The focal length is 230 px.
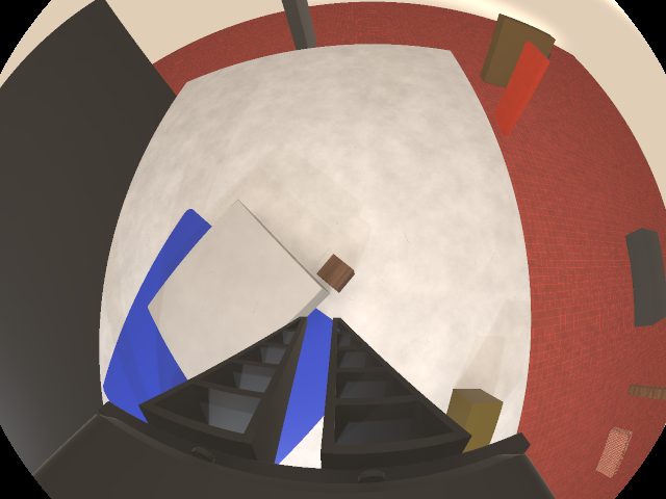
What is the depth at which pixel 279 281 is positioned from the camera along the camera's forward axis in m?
0.286

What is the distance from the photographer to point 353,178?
387mm

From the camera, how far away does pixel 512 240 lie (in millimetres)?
318

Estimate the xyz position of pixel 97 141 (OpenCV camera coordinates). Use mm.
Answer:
(-721, -330, 398)

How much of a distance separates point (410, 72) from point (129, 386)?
103.7 cm

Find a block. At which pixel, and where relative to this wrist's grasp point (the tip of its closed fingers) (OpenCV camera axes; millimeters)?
(336,272), offset (12, -8, 184)

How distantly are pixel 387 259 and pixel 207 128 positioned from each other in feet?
1.795

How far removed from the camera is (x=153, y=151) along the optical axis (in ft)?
1.701

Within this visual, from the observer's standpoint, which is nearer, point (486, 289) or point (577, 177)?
point (486, 289)

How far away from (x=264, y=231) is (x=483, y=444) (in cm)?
41.6

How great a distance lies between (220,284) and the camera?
29.5 centimetres

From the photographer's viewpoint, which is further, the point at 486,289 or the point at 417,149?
the point at 417,149

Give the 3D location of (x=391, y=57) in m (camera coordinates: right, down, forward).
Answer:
(0.166, -0.542, 0.491)

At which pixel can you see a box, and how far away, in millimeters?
[231, 292], 290 millimeters

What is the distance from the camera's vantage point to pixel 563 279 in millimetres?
851

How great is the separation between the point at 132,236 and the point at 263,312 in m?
0.458

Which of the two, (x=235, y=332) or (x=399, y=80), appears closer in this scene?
(x=235, y=332)

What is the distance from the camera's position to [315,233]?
36.8 centimetres

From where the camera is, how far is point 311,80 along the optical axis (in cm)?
49.0
